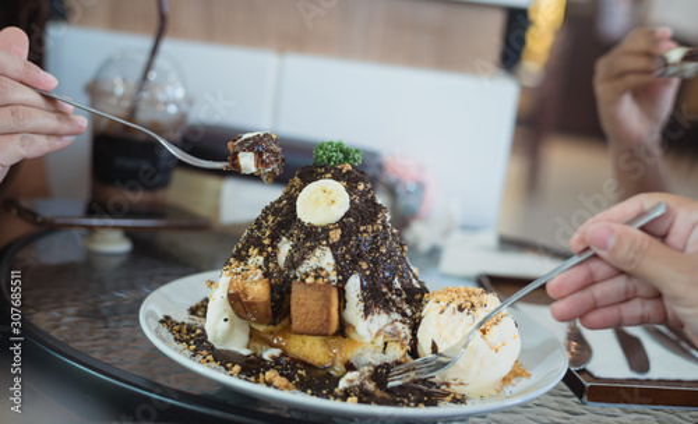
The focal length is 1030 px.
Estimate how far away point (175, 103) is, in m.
0.82
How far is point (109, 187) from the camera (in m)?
0.80
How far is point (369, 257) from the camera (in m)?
0.58
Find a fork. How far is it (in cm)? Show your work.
Pixel: (458, 347)
Endpoints: (388, 387), (662, 202)
Span in the image = √((662 - 388)² + (387 - 202)²) = 331 px
Real span ≈ 17.6 cm
Distance = focal length × real span / span in the image = 1030 × 17.6 / 331 = 54.8 cm
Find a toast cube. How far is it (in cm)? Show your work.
Pixel: (314, 308)
Endpoints: (303, 282), (323, 335)
Span in the image = √((323 - 303)² + (335 - 282)²) = 57 px
Real span ≈ 3.0 cm
Distance = focal length × real span / span in the image = 1030 × 3.0 / 57 = 54.2 cm
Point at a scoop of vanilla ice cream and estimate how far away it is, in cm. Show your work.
Pixel: (480, 347)
Endpoints: (440, 292), (499, 388)
Span in the image = √((499 - 440)² + (388 - 292)²) = 113 px
Real span ≈ 6.2 cm
Distance = focal length × real span / span in the image = 1030 × 6.2 / 113 = 56.5 cm
